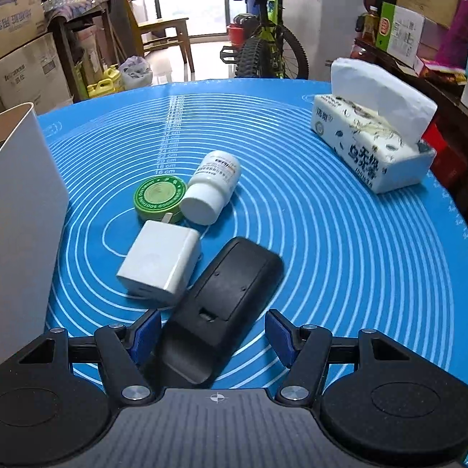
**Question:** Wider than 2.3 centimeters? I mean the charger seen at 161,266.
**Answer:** yep

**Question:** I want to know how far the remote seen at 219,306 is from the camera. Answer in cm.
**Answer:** 16.3 centimeters

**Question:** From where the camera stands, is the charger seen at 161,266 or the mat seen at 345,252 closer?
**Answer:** the charger

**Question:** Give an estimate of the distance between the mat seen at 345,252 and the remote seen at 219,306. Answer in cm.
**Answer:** 11.4 centimeters

